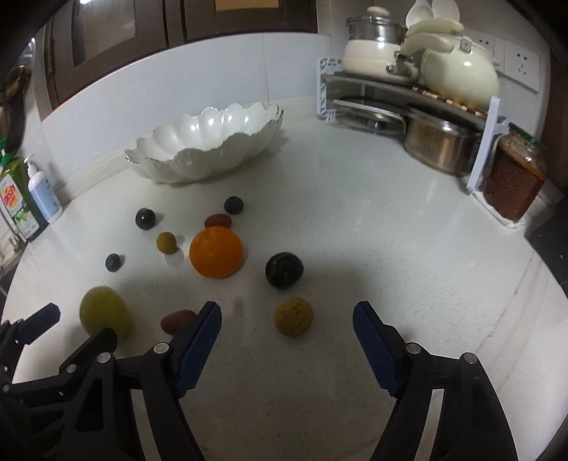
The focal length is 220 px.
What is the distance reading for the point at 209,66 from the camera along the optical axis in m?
0.345

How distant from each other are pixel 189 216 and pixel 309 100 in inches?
18.13

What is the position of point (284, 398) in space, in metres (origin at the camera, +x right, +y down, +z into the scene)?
(-0.002, 0.098, 0.114)

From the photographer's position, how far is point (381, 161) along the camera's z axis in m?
0.322

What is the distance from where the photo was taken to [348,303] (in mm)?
160

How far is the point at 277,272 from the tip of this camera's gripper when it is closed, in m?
0.035

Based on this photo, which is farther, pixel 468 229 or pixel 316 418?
pixel 468 229

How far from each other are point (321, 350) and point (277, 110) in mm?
375

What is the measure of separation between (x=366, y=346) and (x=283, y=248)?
0.129 metres

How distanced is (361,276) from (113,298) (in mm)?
206

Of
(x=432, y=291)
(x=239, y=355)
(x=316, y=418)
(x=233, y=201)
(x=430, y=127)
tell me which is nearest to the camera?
(x=316, y=418)

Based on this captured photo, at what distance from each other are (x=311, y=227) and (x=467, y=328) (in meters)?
0.180

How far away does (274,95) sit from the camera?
0.456 metres

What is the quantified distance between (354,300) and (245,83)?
511 mm

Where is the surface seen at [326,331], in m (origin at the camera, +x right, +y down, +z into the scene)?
(0.028, 0.063, 0.145)

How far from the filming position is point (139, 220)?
0.728ft

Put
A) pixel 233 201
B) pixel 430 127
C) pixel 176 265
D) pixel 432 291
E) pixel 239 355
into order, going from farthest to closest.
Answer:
pixel 430 127 → pixel 233 201 → pixel 176 265 → pixel 432 291 → pixel 239 355

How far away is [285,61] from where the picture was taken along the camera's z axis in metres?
0.397

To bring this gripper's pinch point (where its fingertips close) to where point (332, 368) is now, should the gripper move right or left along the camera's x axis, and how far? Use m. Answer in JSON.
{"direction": "right", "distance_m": 0.028}

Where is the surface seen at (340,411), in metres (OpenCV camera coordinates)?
(0.033, 0.105, 0.104)

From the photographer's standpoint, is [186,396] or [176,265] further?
[176,265]

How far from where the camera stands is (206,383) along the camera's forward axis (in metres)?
0.120

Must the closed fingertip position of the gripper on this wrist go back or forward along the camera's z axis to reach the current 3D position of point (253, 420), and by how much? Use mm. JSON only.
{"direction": "back", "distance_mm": 26}

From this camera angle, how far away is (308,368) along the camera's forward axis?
0.127 metres

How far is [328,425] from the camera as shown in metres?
0.098

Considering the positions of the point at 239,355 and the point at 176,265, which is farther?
the point at 176,265

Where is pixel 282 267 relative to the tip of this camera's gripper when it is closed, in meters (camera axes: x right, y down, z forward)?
(-0.005, -0.019, 0.031)
